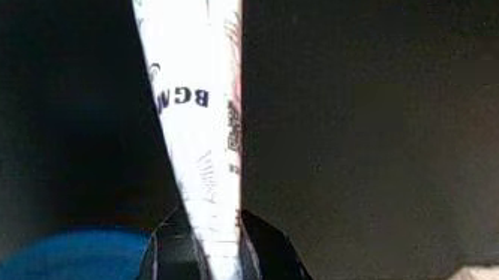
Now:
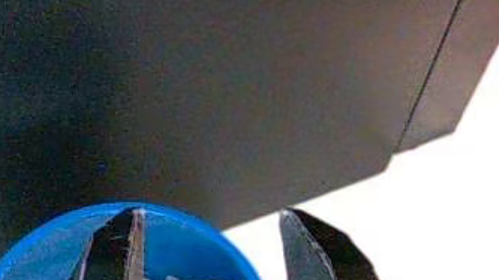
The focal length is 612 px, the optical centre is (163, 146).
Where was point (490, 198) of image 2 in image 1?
out of view
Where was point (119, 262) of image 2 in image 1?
on the gripper
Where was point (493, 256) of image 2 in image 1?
out of view
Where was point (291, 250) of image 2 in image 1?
on the gripper
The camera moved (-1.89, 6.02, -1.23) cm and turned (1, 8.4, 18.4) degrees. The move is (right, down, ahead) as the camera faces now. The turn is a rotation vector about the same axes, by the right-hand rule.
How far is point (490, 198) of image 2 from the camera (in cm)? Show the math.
Match in image 1: out of view, so can't triangulate
Depth ~ 103.4 cm
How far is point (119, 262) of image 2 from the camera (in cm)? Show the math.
Match in image 1: it moves with the camera, so can't triangulate
Depth ~ 8.8 cm
